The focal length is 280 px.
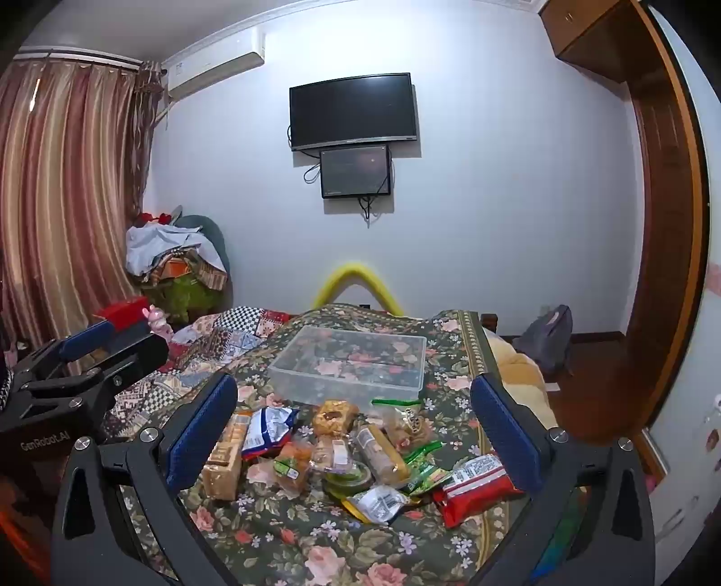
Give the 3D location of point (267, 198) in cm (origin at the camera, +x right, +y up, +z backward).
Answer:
(-54.4, 64.3, -164.7)

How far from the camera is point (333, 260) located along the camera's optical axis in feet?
5.590

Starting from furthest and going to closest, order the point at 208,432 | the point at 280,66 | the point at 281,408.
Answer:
the point at 280,66, the point at 281,408, the point at 208,432

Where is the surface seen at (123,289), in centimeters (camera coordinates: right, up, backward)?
(-155.4, 6.4, -141.8)

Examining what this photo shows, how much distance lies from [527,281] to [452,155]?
89.9 cm

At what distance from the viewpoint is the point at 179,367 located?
2.934ft

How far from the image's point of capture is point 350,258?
1.681 meters

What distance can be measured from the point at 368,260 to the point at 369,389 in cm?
131.1

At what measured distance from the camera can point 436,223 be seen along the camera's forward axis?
1513mm

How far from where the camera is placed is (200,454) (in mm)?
76

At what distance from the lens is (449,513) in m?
0.238

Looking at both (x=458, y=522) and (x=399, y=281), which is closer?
(x=458, y=522)

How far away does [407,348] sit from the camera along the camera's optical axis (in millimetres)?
541

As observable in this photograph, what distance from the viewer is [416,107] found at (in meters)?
1.295

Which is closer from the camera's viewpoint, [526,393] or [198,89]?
[526,393]

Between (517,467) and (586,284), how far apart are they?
2058 millimetres

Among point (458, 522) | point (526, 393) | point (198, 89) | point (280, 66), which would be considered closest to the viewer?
point (458, 522)

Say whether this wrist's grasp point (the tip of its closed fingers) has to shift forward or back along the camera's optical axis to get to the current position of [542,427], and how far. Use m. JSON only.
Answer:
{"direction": "back", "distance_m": 0.059}

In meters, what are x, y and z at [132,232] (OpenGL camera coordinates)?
(-1.535, 0.463, -1.460)

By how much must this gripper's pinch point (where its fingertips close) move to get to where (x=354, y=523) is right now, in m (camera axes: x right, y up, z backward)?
(0.001, -0.203, -0.097)

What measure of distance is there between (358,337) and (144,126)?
237.4cm

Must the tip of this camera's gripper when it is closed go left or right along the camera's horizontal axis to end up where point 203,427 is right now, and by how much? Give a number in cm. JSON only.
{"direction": "left", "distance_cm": 5.4}

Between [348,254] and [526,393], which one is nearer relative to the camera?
[526,393]

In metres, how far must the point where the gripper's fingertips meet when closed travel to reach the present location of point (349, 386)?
0.302

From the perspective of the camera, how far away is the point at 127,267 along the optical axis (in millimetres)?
1414

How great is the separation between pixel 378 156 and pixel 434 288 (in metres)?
0.840

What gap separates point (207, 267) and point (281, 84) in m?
1.300
